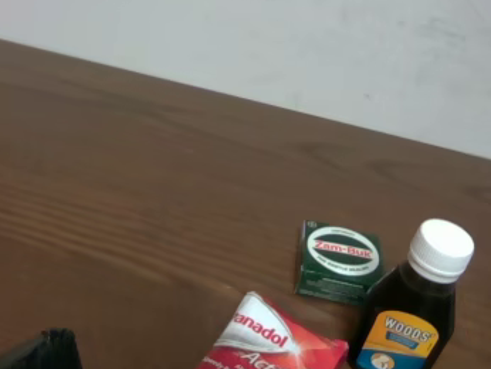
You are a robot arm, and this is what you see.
[request] How far is the small green box located at <342, 266> laterally from where the fingertips are (cm)? Just the number. Count right as positive.
[reply] 4.1
[request] How far off are the gripper fingertips from the white cap located at <440, 254> (cm)? Just the number.
[reply] 15.5
[request] How much approach distance remains between the fingertips and the small green box located at <342, 266> (cm)? Just the number.
[reply] 20.5
